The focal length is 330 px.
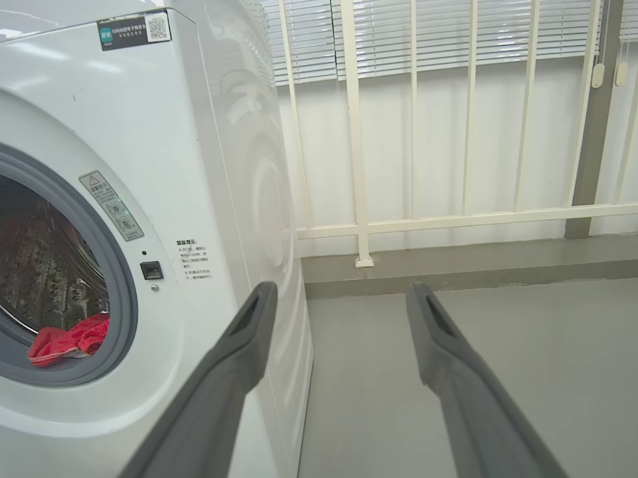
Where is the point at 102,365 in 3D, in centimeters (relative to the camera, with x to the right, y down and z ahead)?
(-30.0, 17.5, 44.0)

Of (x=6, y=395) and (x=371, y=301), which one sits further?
(x=371, y=301)

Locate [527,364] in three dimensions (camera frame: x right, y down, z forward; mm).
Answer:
(546, 328, 800)

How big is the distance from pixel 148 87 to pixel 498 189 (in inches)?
54.07

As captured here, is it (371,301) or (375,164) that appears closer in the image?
(371,301)

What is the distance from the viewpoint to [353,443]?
0.647 meters

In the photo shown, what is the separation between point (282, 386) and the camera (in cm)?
53.8

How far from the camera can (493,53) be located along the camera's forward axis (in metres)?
1.179

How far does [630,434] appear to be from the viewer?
567mm

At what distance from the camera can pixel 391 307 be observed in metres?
1.153

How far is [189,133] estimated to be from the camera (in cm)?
32.5

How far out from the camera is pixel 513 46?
1.158 meters

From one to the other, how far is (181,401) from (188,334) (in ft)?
1.192

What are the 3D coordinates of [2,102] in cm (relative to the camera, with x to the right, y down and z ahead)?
(-32.4, -14.1, 34.1)

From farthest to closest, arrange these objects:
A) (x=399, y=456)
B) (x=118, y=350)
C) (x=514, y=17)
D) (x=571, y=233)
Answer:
1. (x=571, y=233)
2. (x=514, y=17)
3. (x=399, y=456)
4. (x=118, y=350)

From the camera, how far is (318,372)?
870 millimetres

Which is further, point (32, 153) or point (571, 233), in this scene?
point (571, 233)

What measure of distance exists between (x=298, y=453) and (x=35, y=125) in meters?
0.640

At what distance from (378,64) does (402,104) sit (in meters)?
0.179

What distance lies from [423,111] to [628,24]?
73.3 centimetres

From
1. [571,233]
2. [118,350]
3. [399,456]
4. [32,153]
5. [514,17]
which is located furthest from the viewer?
[571,233]

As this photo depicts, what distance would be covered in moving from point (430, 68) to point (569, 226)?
91.5 centimetres

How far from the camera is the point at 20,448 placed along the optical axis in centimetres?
48.4
